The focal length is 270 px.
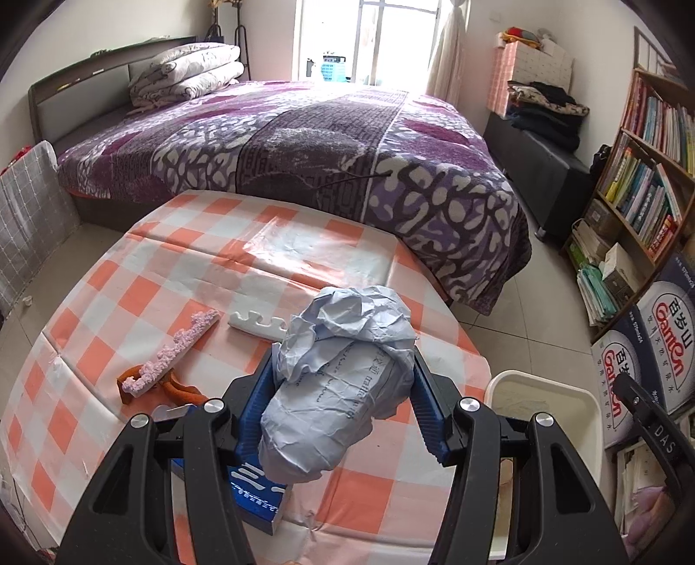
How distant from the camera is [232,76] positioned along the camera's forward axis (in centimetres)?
128.3

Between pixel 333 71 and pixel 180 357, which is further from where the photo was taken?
pixel 333 71

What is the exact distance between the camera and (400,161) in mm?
410

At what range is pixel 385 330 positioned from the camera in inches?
3.52

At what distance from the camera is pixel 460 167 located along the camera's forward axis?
418mm

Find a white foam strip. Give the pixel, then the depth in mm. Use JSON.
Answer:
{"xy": [259, 326], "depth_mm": 266}

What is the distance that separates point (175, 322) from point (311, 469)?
277 millimetres

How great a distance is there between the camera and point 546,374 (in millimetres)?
533

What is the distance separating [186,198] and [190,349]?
34.9 cm

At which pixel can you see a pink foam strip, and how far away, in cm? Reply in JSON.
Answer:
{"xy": [174, 352], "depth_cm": 22.7}

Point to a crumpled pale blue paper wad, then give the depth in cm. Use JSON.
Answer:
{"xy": [343, 383], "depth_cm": 7.9}

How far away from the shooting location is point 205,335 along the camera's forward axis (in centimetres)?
26.6

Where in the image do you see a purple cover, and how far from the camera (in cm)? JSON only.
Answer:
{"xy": [304, 144], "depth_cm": 43.4}

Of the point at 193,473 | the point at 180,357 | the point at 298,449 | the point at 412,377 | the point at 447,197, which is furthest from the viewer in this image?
the point at 447,197

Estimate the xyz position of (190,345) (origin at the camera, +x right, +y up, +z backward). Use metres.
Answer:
(-0.159, -0.060, -0.243)

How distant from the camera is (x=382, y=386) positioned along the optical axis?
82 mm

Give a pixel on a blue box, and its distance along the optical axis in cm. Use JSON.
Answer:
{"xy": [256, 500], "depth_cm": 14.2}

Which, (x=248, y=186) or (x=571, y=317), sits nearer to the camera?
(x=248, y=186)

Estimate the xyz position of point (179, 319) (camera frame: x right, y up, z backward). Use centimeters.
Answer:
(-19.3, -3.7, -27.4)

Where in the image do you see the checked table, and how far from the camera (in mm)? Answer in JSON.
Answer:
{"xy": [304, 257], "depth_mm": 350}

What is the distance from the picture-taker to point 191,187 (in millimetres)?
506

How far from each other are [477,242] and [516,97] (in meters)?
1.453

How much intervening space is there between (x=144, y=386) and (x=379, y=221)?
40.9 cm
